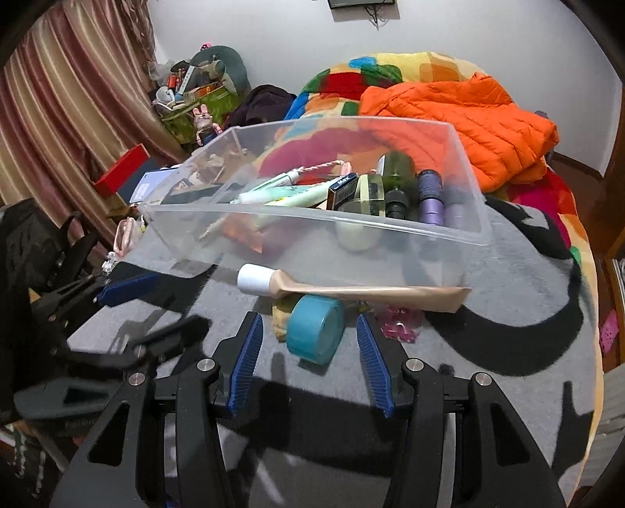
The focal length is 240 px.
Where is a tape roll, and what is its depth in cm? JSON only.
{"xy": [315, 328], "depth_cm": 11.7}
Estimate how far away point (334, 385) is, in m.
0.13
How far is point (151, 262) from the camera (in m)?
0.24
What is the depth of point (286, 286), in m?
0.15
